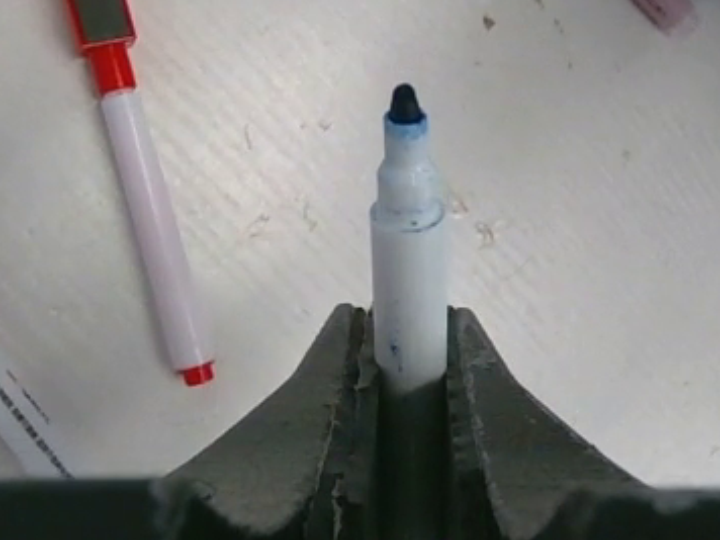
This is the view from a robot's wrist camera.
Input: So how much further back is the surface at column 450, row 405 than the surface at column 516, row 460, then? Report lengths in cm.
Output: 2.2cm
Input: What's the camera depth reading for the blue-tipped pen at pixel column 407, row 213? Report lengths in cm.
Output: 9.9cm
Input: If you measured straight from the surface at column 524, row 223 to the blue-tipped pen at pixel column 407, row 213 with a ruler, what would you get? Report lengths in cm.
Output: 16.2cm
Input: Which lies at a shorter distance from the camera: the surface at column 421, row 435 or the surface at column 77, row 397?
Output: the surface at column 421, row 435
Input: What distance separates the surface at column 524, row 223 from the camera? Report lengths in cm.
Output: 25.5cm
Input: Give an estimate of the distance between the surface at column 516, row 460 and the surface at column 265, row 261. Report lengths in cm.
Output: 15.2cm
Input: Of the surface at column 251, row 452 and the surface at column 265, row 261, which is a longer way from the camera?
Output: the surface at column 265, row 261
